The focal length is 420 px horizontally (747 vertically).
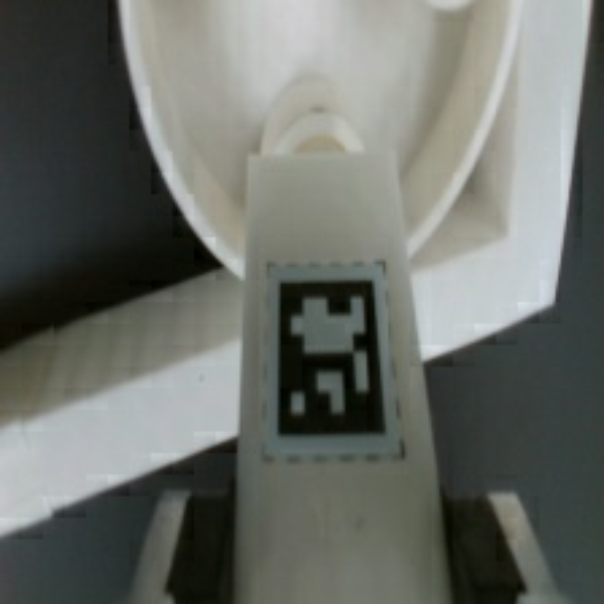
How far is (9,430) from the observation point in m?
0.125

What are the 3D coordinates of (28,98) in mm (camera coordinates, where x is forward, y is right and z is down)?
(129, -84, -34)

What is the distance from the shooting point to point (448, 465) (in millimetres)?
200

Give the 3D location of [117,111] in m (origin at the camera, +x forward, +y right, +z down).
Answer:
(0.134, -0.059, -0.033)

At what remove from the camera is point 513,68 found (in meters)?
0.123

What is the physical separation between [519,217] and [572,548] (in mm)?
156

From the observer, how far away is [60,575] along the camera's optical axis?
0.591 ft

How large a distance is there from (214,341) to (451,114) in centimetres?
8.2

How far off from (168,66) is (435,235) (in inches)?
3.49

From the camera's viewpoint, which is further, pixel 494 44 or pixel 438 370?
pixel 438 370

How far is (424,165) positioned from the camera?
0.134 metres

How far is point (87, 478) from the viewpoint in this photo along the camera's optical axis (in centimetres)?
13.3

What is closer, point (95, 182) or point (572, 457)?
point (95, 182)

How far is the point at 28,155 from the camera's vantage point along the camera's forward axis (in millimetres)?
133

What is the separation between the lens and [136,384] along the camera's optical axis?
12.7 centimetres

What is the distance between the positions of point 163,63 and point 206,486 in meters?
0.103

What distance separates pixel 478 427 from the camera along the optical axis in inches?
7.73

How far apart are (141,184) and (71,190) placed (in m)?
0.022

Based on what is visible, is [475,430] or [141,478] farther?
[475,430]

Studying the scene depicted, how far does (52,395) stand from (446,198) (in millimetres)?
123

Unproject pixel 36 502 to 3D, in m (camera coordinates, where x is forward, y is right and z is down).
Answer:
(0.132, -0.083, 0.036)

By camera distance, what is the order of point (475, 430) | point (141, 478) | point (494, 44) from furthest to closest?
point (475, 430) → point (141, 478) → point (494, 44)

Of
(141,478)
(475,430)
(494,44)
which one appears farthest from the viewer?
(475,430)
